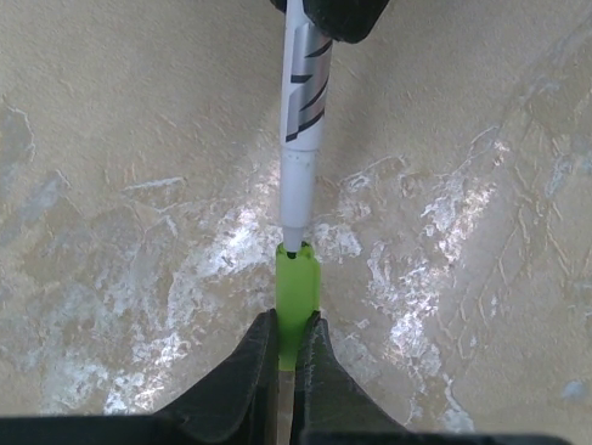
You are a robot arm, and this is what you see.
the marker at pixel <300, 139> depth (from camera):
10.8 cm
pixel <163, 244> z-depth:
16.9 cm
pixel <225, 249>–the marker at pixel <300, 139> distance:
7.3 cm
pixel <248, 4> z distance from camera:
17.9 cm
